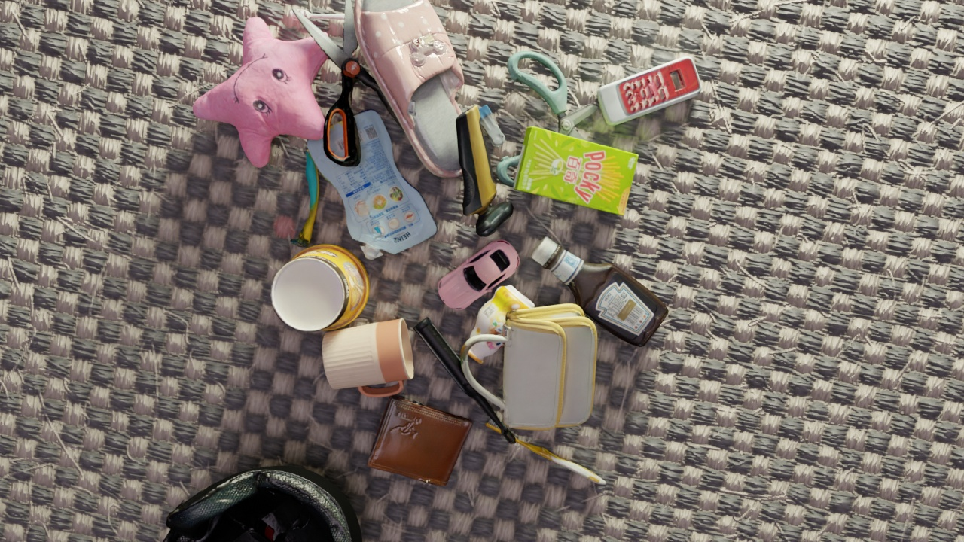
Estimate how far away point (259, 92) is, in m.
0.861
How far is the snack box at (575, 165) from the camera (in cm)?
91.8
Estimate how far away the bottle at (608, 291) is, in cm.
94.0
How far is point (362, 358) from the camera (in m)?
0.895
